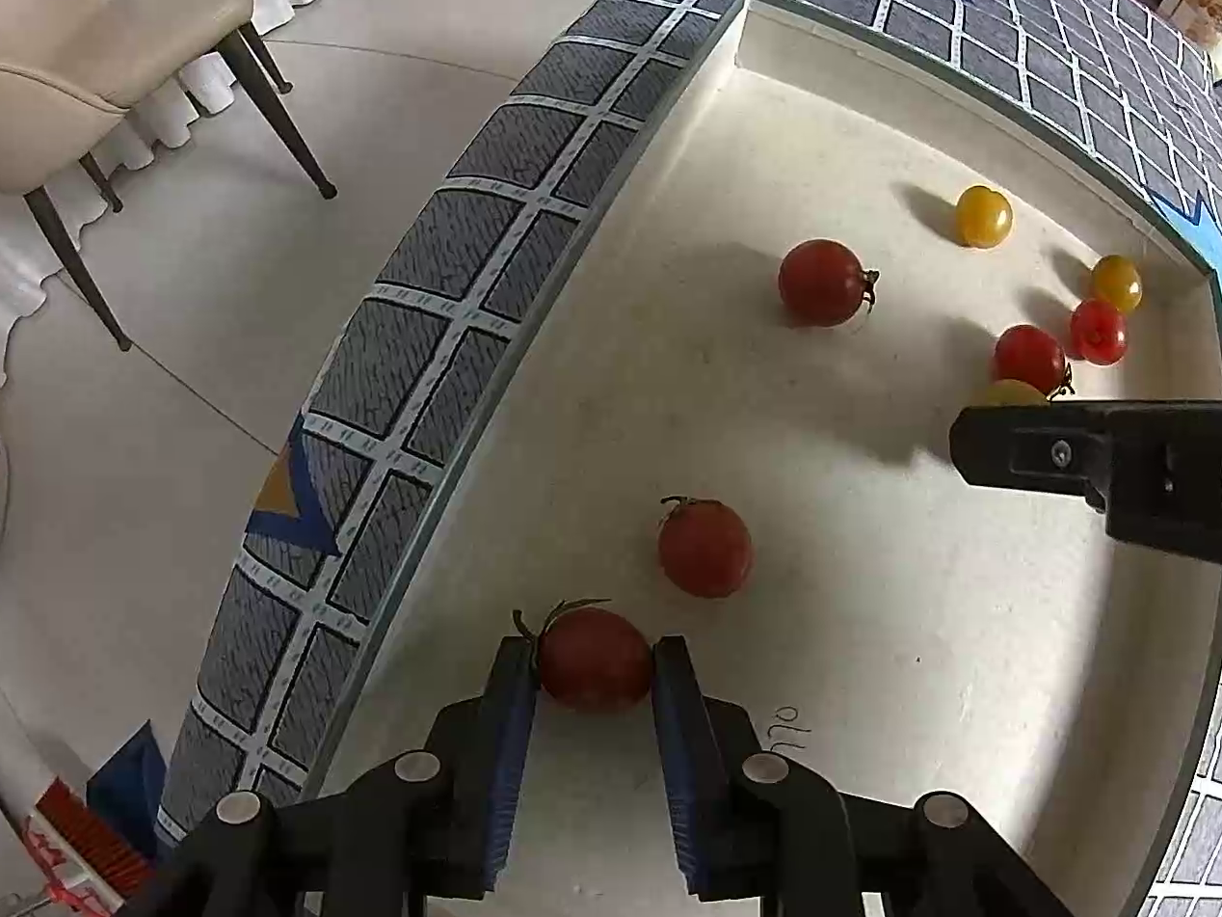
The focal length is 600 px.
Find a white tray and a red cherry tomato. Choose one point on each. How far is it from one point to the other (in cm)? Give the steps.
White tray: at (922, 633), depth ≈ 12.6 cm
Red cherry tomato: at (703, 541), depth ≈ 11.7 cm
Difference in the image plane ≈ 6.3 cm
Depth difference = 12.6 - 11.7 = 0.9 cm
Total distance = √(difference in the image plane² + depth difference²) = √(6.3² + 0.9²) = 6.4 cm
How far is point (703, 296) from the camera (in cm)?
14.6
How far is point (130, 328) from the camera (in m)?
0.78
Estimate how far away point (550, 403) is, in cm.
14.1
